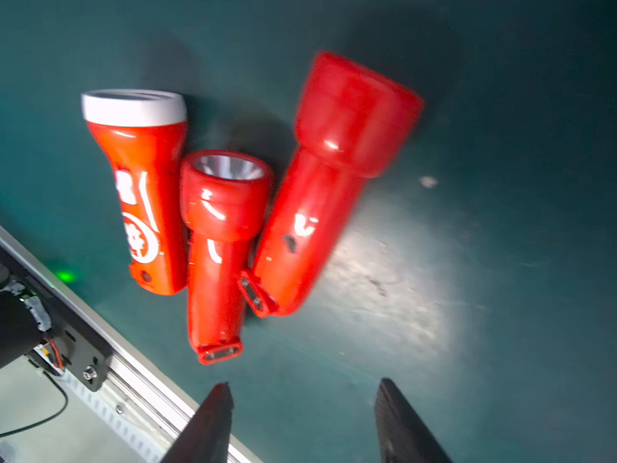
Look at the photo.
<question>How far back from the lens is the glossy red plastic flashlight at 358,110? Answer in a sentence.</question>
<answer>It's about 107 mm away.</answer>
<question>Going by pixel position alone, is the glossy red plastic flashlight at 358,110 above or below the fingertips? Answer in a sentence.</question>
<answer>In the shot, the glossy red plastic flashlight at 358,110 is above the fingertips.</answer>
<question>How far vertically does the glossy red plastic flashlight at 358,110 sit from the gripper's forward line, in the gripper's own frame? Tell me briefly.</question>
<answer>Just 79 mm up.</answer>
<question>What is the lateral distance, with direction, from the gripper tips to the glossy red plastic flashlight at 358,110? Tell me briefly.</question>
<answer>Roughly 18 mm right.</answer>
